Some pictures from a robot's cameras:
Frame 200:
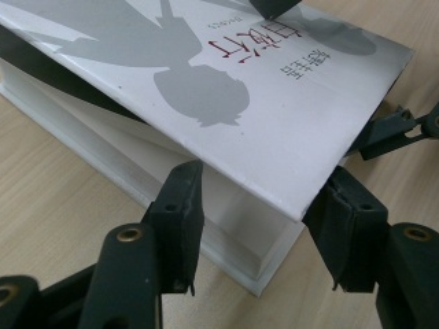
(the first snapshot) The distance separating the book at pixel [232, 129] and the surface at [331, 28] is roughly 10.6 cm.
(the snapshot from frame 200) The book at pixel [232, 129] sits 7.7 cm from the camera.
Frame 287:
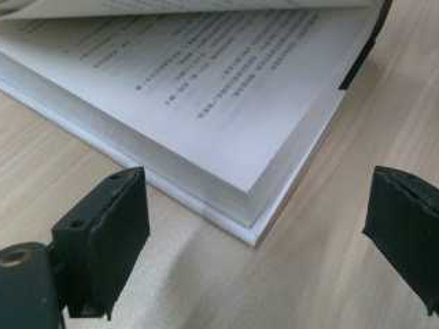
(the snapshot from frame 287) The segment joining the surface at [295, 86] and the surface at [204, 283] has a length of 9.4 cm.
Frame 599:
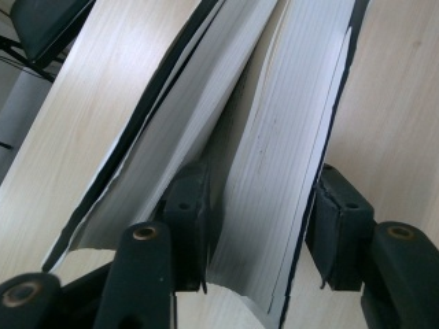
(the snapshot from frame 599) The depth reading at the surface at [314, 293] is 21.5 cm.
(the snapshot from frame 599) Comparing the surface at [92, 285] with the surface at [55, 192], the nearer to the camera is the surface at [92, 285].
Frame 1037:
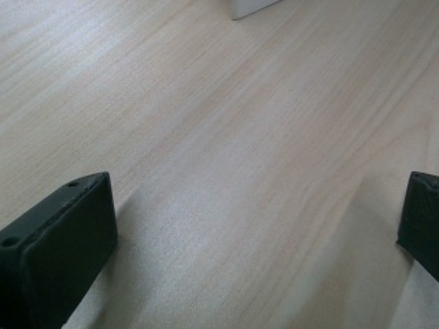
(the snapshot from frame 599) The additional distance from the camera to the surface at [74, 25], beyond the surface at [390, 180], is 69.1 cm.
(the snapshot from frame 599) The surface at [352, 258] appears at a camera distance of 7.5 cm.
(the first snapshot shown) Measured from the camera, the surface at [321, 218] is 8.2 cm away.
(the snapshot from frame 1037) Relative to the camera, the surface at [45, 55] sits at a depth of 13.7 cm.
